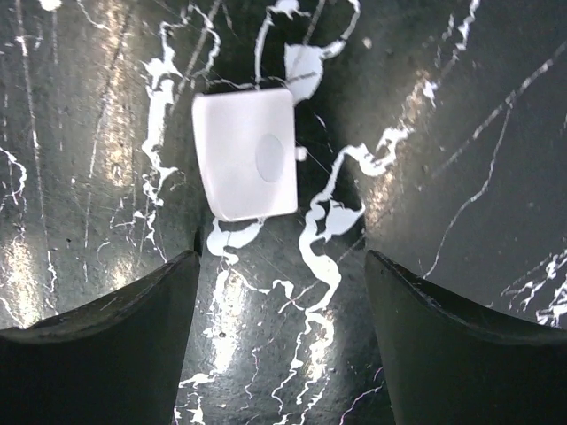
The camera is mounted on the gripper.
- How wide must the gripper open to fit around the small white square cover? No need to be exact. Answer in a sentence.
- The breadth of the small white square cover is about 4 cm.
- Work out how far the small white square cover is from the camera's viewpoint. No need to be exact. Answer in a sentence.
- The depth at the small white square cover is 12 cm.
